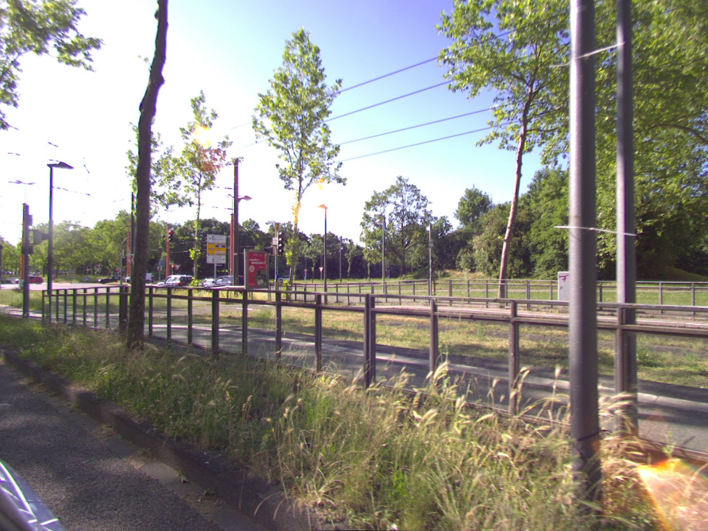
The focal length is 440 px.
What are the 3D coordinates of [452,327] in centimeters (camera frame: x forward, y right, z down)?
(1236, 278, 170)

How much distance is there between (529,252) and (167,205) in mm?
30672

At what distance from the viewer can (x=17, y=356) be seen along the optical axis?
7402 millimetres

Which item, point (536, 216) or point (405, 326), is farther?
point (536, 216)

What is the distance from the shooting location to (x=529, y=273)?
3794 centimetres

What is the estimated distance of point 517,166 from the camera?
14.7 m

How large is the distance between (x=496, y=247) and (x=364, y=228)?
17.2 metres

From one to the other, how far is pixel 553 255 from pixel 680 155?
11.2 m

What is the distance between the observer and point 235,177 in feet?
88.1

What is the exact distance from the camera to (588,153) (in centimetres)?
218

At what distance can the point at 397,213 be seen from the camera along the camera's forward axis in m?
52.3

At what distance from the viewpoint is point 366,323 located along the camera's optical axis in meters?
13.4

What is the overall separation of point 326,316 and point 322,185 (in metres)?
11.6

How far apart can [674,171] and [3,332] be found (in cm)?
3234

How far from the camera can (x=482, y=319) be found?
1253 cm

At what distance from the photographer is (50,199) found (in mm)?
12653

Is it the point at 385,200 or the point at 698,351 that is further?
the point at 385,200

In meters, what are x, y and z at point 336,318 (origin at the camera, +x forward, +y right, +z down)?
(14.61, -0.57, 1.72)

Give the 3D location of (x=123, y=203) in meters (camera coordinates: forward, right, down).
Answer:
(37.33, -19.26, -5.05)

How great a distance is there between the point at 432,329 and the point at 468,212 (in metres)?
52.6

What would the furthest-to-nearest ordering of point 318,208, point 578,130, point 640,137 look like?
point 318,208
point 640,137
point 578,130

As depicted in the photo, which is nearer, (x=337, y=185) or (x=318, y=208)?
(x=318, y=208)

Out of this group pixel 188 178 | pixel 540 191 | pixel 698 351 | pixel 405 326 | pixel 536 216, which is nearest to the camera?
pixel 698 351
